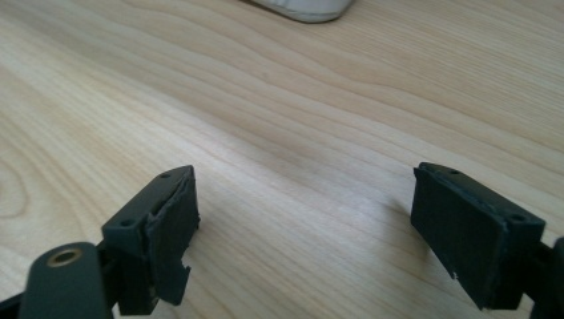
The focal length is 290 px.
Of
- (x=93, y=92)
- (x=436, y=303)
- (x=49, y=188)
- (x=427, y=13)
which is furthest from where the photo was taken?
(x=427, y=13)

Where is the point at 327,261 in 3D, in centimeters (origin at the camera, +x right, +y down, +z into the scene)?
(1.6, 3.4, 9.7)

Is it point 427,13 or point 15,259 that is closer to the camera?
point 15,259

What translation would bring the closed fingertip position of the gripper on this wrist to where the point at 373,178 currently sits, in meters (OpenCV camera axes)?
(0.026, 0.001, -0.001)

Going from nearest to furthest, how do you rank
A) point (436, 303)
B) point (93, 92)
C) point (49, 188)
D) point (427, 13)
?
point (436, 303), point (49, 188), point (93, 92), point (427, 13)

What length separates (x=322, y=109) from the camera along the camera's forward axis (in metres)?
0.128

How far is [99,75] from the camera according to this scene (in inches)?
5.52

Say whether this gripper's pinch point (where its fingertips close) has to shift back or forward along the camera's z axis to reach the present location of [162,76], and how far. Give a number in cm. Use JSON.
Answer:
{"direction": "forward", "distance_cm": 2.7}

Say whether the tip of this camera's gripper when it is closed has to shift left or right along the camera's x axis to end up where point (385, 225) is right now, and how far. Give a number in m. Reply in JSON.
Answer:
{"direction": "right", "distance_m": 0.028}

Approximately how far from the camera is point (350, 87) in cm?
13.4

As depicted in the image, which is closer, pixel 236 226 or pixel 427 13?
pixel 236 226

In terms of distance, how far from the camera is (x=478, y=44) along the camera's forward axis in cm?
14.6

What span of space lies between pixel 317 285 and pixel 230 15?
0.474 ft

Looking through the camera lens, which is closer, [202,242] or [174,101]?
[202,242]

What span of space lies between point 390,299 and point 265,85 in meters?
0.100

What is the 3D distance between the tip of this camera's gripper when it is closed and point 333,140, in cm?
2.1

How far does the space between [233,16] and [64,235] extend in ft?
0.431

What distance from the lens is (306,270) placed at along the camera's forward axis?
0.314ft

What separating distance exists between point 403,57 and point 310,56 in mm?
46

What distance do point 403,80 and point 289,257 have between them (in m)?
0.097

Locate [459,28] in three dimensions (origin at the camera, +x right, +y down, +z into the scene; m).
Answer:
(0.095, -0.070, 0.152)

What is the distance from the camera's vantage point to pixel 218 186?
11.1 centimetres

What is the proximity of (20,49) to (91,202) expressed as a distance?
106mm

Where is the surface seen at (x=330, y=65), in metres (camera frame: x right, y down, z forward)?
(0.024, -0.045, 0.140)

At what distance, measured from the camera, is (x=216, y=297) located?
92mm

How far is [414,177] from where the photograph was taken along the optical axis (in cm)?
11.1

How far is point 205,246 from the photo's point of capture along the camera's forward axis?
0.328ft
